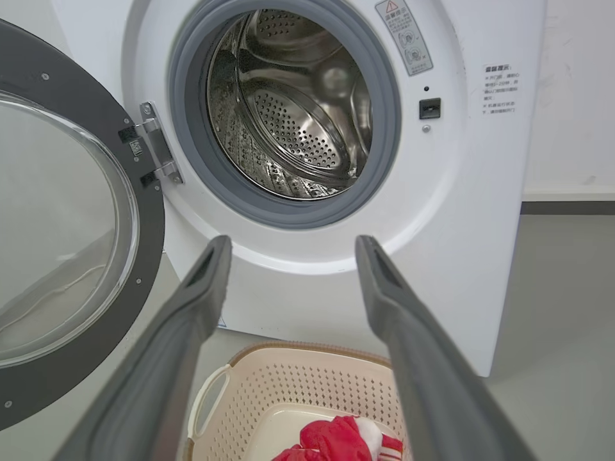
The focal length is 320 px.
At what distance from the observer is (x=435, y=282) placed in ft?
1.548

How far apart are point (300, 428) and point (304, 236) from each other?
33.8 cm

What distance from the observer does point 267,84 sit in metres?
0.786

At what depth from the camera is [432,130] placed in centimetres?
37.5

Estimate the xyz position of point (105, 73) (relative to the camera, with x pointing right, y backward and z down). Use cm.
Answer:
(-30.8, -45.4, -24.0)

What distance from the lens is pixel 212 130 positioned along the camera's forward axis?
0.550 m

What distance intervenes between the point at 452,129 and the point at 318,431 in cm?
47.0

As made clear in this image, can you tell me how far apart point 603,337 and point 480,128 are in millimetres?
548

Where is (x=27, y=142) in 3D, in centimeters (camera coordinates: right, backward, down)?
(-35.3, -36.7, -11.1)

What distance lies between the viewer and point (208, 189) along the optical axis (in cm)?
54.4

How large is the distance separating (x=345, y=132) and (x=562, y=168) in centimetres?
59.2

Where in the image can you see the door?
(8,225)

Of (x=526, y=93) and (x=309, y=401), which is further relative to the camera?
(x=309, y=401)

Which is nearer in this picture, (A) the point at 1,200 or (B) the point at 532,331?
(A) the point at 1,200

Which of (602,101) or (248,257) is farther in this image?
(602,101)

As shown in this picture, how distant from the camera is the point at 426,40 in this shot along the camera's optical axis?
0.327 m

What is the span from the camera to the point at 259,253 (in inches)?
22.80

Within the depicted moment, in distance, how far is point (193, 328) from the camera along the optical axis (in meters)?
0.077
